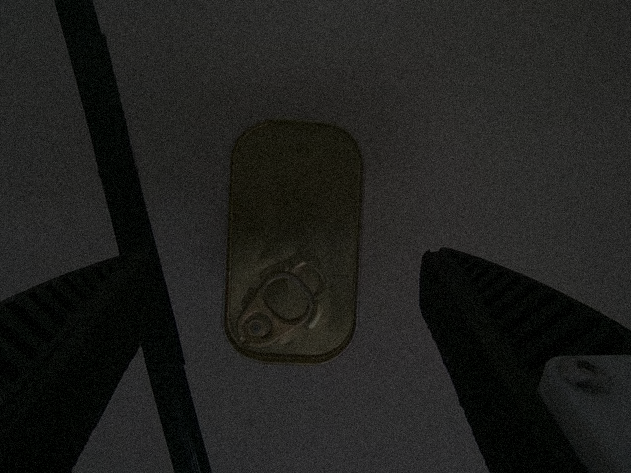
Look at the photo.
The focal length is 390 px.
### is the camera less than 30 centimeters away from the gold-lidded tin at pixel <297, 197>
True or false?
true

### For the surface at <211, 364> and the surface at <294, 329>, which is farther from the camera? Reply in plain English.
Between the surface at <211, 364> and the surface at <294, 329>, the greater distance from the camera belongs to the surface at <211, 364>.

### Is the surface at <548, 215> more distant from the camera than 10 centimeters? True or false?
true

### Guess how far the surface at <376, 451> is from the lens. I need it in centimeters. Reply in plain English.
The surface at <376, 451> has a depth from the camera of 21.2 centimeters.

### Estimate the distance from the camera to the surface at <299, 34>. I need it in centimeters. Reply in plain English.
The photo places the surface at <299, 34> at a depth of 20.8 centimeters.

